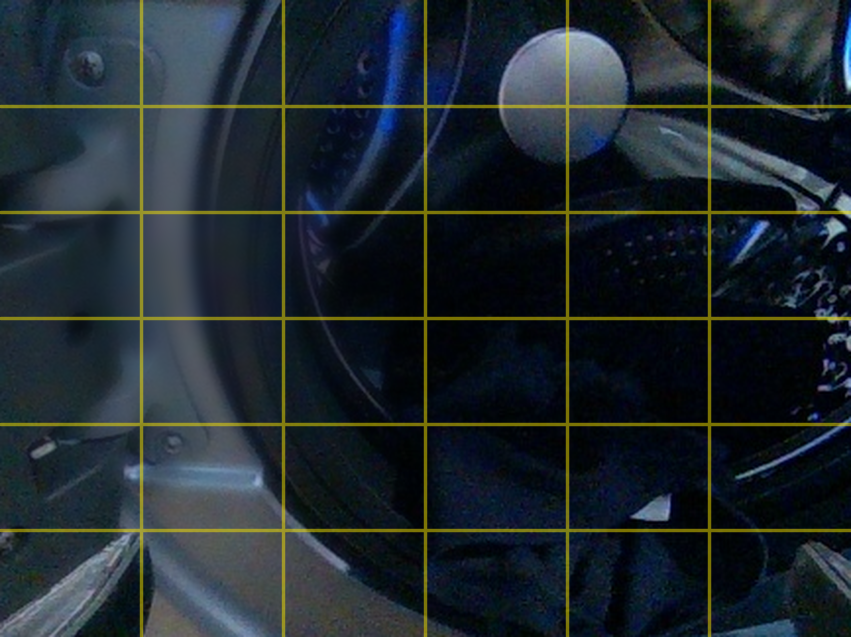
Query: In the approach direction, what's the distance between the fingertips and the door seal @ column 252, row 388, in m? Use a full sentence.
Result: The door seal @ column 252, row 388 lies ahead of the gripper tips, along the gripper axis, by 0.207 m.
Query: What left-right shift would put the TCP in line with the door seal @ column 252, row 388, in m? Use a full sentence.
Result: I need to move sideways to line up with the door seal @ column 252, row 388, and the move is 0.066 m to the left.
